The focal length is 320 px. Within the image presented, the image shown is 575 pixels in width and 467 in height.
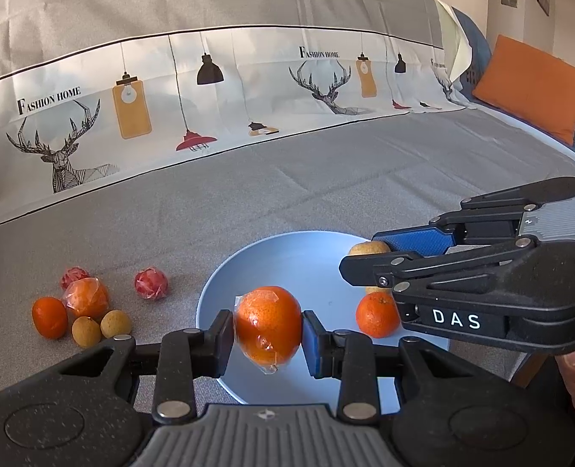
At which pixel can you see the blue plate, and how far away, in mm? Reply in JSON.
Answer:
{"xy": [277, 264], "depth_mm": 299}

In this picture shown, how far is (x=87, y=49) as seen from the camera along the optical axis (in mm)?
420

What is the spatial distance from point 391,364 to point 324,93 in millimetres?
750

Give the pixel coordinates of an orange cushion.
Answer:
[533,84]

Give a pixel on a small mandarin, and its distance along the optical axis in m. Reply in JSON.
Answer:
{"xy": [377, 314], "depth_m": 0.229}

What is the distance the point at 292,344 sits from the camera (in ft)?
0.449

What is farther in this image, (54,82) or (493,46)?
(493,46)

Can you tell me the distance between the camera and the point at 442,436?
0.158 ft

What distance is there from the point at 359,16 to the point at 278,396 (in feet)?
2.966

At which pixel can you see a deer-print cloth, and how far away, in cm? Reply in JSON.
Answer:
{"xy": [191, 97], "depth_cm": 56.3}

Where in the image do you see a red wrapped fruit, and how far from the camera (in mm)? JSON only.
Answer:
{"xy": [151, 283], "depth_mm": 256}

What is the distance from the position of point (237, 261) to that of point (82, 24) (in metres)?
0.535

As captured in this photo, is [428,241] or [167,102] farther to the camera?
[167,102]

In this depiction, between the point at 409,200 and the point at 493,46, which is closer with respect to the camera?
the point at 409,200

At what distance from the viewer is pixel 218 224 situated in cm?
36.5

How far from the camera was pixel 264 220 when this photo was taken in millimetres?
374

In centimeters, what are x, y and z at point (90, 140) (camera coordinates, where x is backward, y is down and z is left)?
(-48.0, -17.3, 35.6)

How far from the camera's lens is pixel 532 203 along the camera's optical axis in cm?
13.5

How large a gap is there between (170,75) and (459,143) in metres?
0.638

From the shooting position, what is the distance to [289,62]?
0.656 m

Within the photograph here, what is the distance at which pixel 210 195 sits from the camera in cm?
41.5

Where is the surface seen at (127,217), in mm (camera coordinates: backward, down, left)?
(-370, -21, 204)
